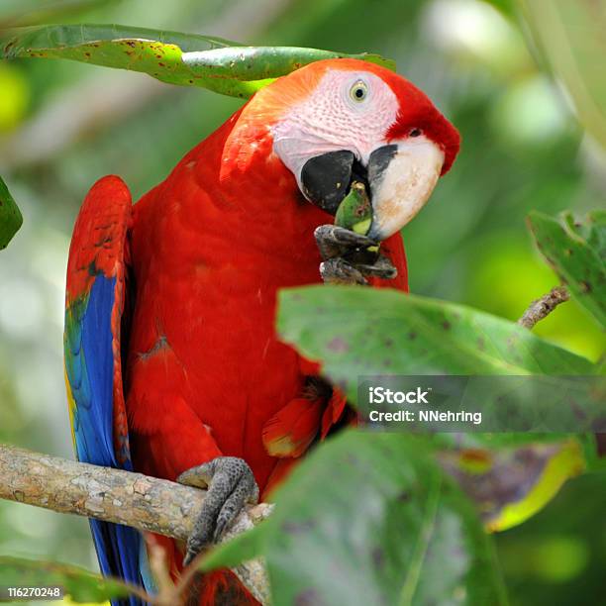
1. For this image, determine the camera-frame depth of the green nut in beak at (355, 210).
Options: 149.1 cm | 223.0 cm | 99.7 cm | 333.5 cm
99.7 cm
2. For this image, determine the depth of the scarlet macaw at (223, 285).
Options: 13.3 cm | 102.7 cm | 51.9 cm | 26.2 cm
102.7 cm
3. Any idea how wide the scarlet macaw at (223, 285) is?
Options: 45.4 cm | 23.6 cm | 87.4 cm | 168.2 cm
23.6 cm
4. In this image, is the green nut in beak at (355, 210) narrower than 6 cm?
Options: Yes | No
Yes
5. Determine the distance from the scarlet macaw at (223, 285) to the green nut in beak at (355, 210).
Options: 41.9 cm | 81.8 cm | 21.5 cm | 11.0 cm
11.0 cm
